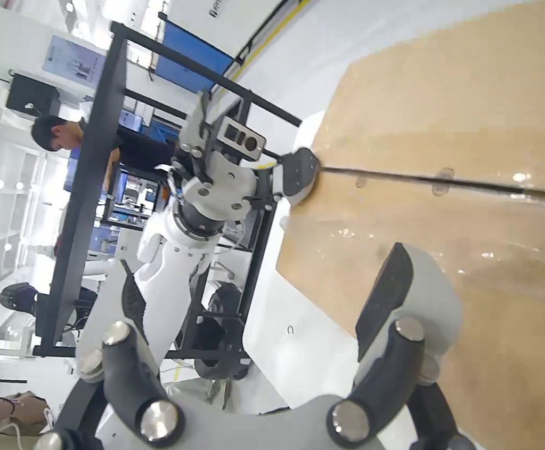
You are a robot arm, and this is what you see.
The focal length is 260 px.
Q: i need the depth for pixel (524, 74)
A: about 13.0 cm
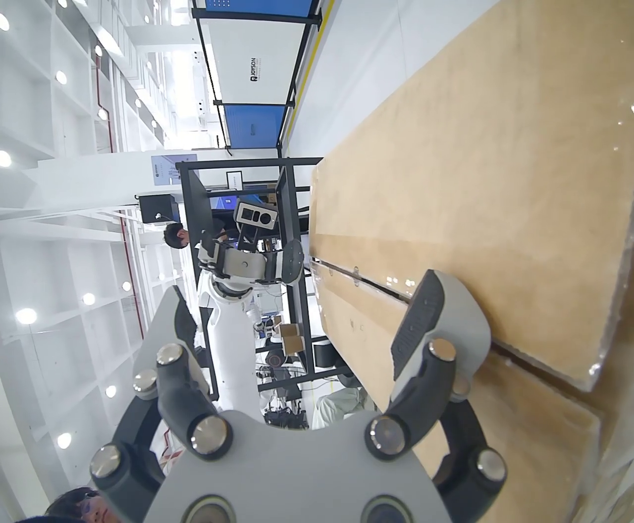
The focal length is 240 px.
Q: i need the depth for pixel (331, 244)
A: about 26.4 cm
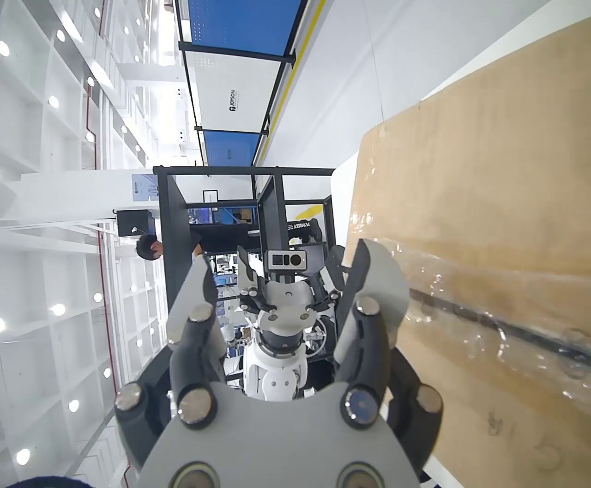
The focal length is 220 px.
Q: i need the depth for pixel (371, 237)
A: about 17.6 cm
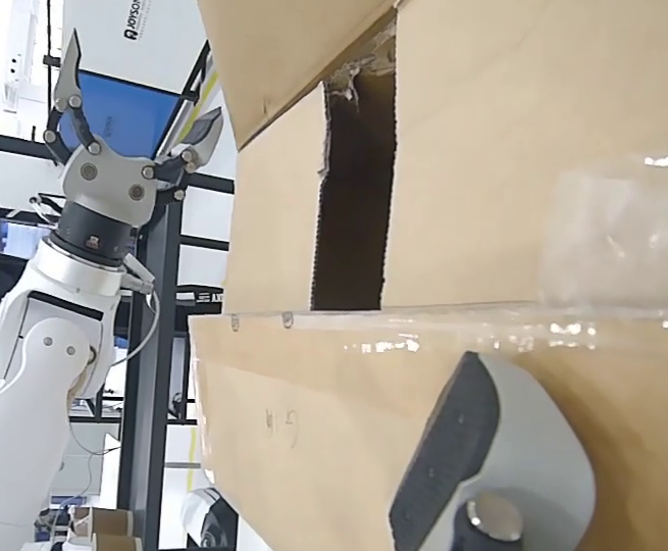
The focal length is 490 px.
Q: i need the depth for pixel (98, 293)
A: about 37.8 cm
